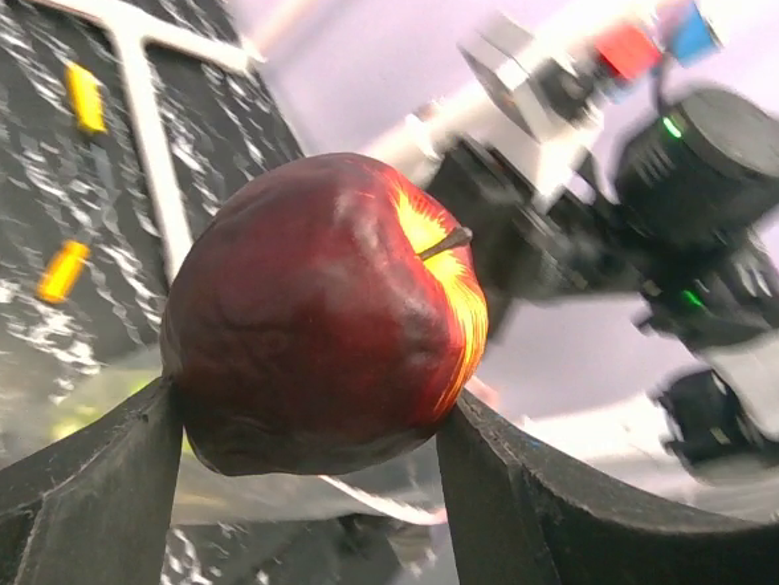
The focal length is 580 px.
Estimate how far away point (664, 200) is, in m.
0.27
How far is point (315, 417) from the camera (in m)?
0.12
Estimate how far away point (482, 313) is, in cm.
13.2
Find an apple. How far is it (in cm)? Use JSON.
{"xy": [323, 340], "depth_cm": 11.2}
